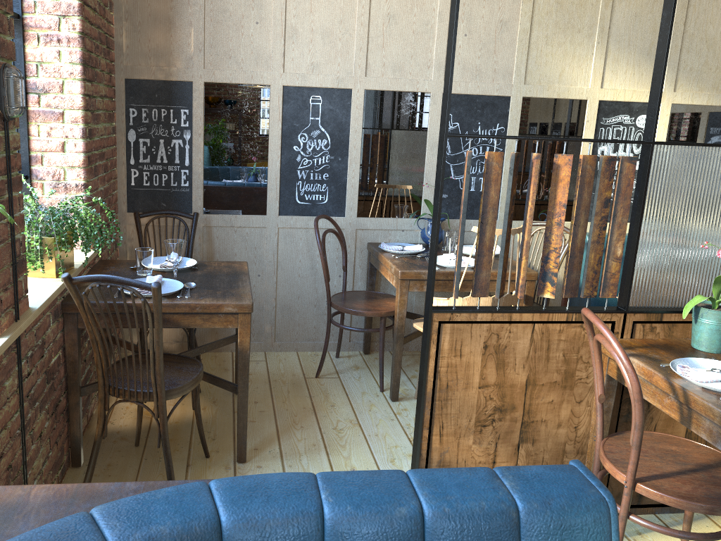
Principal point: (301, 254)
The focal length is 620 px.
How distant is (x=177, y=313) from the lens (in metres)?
2.48

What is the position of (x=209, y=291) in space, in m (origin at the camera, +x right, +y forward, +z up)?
(-0.39, 2.63, -0.16)

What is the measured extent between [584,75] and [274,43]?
75.6 inches

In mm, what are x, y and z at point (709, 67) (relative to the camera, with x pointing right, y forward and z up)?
(2565, 3907, 1178)

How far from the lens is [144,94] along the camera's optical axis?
3548 millimetres

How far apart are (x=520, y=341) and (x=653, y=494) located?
2.01ft

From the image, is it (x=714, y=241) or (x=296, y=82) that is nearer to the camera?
(x=714, y=241)

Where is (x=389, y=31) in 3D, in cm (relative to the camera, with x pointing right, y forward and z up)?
(51, 363, 131)

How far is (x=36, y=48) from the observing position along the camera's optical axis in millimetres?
2701

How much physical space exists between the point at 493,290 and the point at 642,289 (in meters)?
1.02

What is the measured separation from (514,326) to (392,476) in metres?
1.22

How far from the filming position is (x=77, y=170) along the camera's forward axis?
2.83m

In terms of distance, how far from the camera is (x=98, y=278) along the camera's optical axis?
6.84ft

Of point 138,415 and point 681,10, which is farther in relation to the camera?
point 681,10

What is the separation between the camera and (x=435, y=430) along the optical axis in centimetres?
224

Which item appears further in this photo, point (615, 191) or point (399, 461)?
point (399, 461)

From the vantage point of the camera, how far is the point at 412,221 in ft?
12.8

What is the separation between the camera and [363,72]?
144 inches

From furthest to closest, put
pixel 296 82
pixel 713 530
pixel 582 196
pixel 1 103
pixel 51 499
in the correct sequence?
pixel 296 82 > pixel 713 530 > pixel 582 196 > pixel 1 103 > pixel 51 499

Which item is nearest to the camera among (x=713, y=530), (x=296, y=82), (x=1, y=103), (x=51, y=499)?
(x=51, y=499)

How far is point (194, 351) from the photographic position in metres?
3.02

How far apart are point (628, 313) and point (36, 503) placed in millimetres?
2008

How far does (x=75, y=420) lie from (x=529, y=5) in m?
3.34
